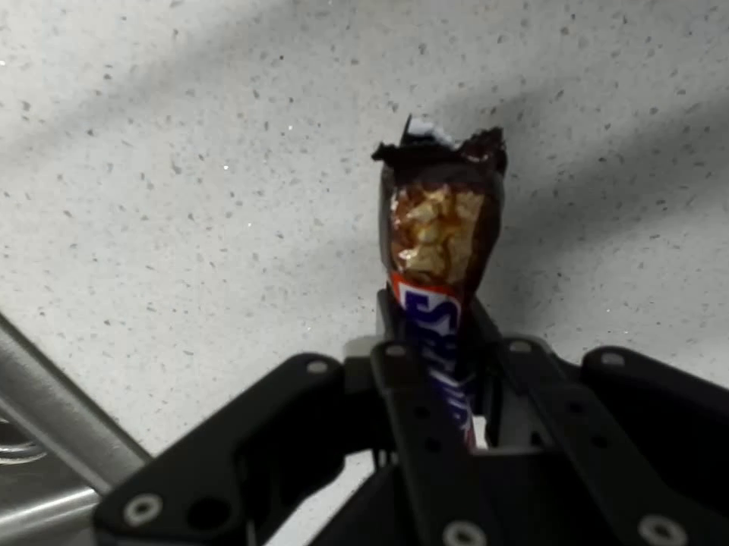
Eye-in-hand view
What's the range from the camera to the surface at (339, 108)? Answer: 18.9 cm
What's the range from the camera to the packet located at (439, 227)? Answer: 14.1 cm
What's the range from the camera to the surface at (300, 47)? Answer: 17.7 cm
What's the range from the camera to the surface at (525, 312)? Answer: 24.7 cm
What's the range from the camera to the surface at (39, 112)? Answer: 18.2 cm
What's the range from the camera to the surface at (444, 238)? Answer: 14.2 cm
